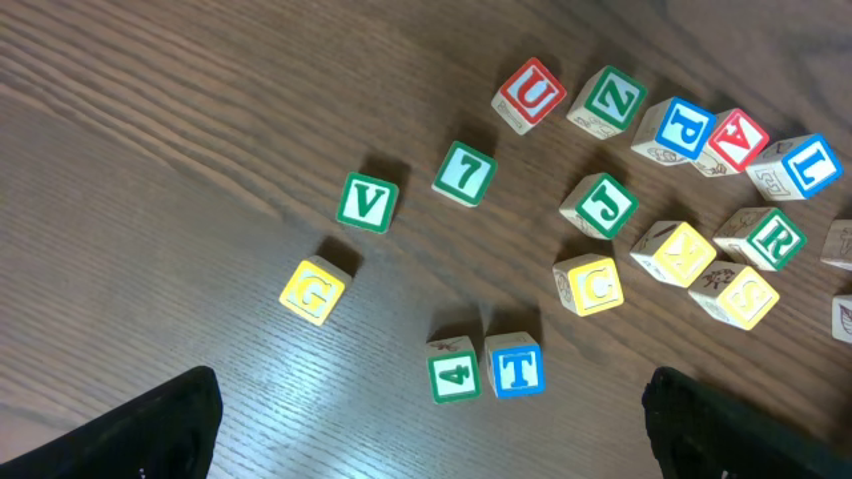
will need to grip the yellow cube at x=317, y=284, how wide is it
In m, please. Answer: 0.030 m
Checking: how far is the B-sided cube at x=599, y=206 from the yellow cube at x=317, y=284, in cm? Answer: 17.5 cm
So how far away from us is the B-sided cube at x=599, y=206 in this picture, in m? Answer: 0.260 m
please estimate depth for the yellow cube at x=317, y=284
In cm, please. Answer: 25.8 cm
